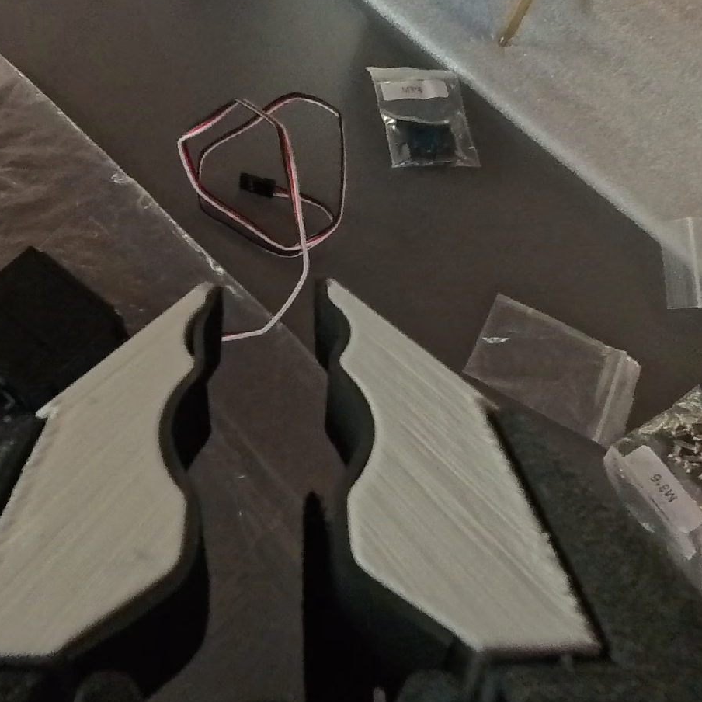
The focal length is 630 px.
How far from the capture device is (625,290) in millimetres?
269

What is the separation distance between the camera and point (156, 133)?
25.3 cm

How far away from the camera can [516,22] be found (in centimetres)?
30.6

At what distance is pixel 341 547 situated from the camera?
0.245ft

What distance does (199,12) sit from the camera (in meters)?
0.289

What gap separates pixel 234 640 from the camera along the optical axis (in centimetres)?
17.9

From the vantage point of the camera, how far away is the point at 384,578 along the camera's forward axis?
0.232ft

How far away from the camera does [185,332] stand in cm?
11.1

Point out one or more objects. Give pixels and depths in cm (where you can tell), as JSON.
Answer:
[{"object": "black servo", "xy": [39, 324], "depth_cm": 18.6}, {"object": "coiled cable", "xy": [272, 171]}]
